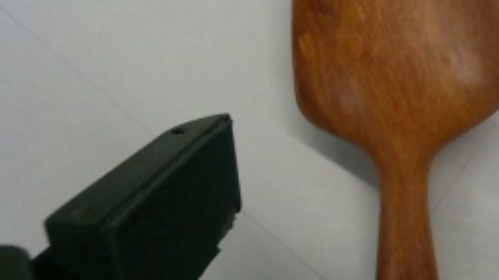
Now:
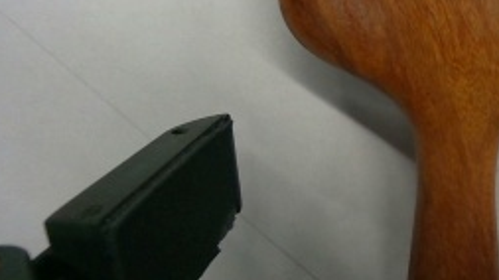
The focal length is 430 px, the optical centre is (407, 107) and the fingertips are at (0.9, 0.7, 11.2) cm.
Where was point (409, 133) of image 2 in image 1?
[373, 171]
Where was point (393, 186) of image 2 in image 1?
[367, 209]
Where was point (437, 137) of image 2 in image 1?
[387, 171]
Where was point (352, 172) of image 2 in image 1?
[340, 201]
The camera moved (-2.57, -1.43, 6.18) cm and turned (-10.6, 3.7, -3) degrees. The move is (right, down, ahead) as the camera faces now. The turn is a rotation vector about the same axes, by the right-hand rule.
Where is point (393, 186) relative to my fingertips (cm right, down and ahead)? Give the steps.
Same point in image 1: (367, 209)
Lens distortion: small
With the camera's turn undone = (367, 209) rotated by (10.6, -3.7, 3) degrees = (337, 125)
Disparity in y = 125 - 186 = -61 px
Pixels from centre = 125 - 107 = 18 px
Depth = (focal length * move down - pixels from centre * move ahead) / disparity = (430 * (-1.43) - 18 * 6.18) / (-61) = (-614.9 - 111.24) / (-61) = -726.14 / (-61) = 11.9 cm
Right of the camera = (x - centre x) * depth / focal length = (393 - 407) * 11.9 / 430 = -0.4 cm
Down from the camera = (y - centre y) * depth / focal length = (186 - 107) * 11.9 / 430 = 2.2 cm
Offset = (right, down, depth) - fingertips = (-0.4, 2.2, 11.9) - (0.9, 0.7, 11.2) = (-1.3, 1.5, 0.7) cm
Would the fingertips close on that exact spot? maybe
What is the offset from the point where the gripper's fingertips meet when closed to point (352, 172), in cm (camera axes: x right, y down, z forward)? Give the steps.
Same point in image 1: (340, 201)
Lens distortion: small
With the camera's turn undone = (340, 201) rotated by (10.6, -3.7, 3) degrees = (310, 116)
Disparity in y = 116 - 172 = -56 px
Pixels from centre = 116 - 107 = 9 px
Depth = (focal length * move down - pixels from centre * move ahead) / disparity = (430 * (-1.43) - 9 * 6.18) / (-56) = (-614.9 - 55.62) / (-56) = -670.52 / (-56) = 12.0 cm
Right of the camera = (x - centre x) * depth / focal length = (352 - 407) * 12.0 / 430 = -1.5 cm
Down from the camera = (y - centre y) * depth / focal length = (172 - 107) * 12.0 / 430 = 1.8 cm
Offset = (right, down, depth) - fingertips = (-1.5, 1.8, 12.0) - (0.9, 0.7, 11.2) = (-2.4, 1.1, 0.8) cm
Would the fingertips close on that exact spot? maybe
